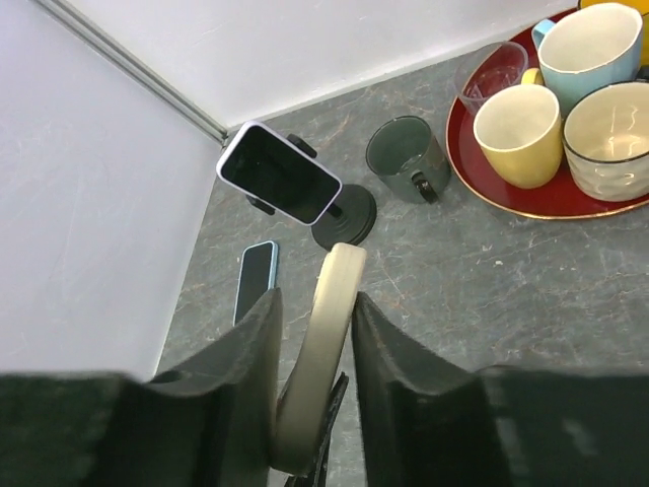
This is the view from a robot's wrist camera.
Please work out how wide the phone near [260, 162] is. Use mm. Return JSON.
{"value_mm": 72}

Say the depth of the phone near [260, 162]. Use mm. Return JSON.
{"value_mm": 437}

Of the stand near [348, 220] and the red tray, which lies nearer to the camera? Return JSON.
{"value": "red tray"}

